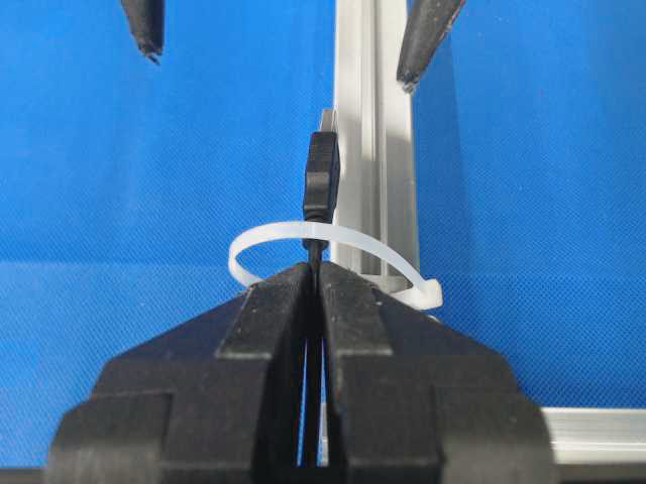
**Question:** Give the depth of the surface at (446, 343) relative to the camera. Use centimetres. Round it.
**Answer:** 9 centimetres

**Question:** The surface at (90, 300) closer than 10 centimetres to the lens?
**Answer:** nope

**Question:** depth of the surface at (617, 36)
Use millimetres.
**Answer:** 295 millimetres

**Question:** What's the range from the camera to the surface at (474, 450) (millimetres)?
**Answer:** 68 millimetres

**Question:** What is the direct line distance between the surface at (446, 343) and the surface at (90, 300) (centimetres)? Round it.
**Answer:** 18 centimetres

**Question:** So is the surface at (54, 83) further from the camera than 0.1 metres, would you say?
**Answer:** yep

